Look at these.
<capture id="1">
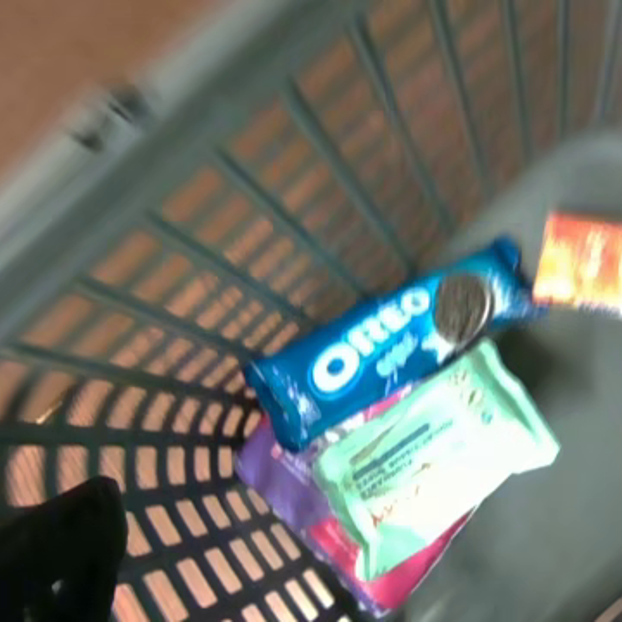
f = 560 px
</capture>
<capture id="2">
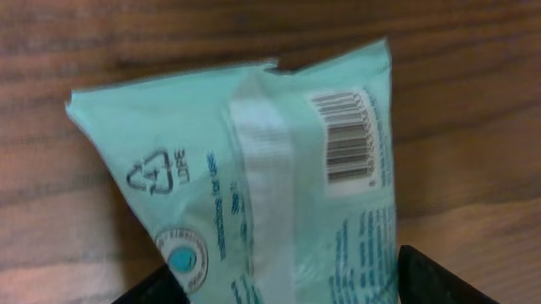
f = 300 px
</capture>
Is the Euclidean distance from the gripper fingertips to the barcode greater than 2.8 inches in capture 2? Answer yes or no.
No.
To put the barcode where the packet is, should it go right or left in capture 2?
Left.
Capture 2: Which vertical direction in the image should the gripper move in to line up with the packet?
Up.
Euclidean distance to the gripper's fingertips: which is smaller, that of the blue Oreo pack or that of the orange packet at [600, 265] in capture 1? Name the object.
The blue Oreo pack.
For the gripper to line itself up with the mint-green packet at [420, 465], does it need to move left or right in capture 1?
Right.
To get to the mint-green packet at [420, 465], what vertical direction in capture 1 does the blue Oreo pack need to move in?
Down.
